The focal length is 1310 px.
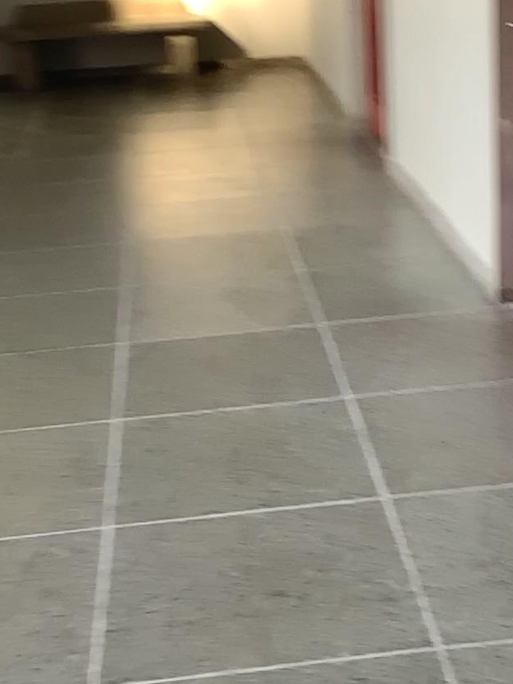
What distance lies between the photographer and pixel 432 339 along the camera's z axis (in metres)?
4.29

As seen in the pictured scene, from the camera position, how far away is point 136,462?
3.57m

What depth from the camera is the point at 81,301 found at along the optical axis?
4.92m

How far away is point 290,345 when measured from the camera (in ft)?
14.2

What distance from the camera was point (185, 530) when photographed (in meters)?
3.18

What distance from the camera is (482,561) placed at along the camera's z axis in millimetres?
2933

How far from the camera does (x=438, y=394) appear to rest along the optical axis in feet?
12.6

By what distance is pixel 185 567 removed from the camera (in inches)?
119
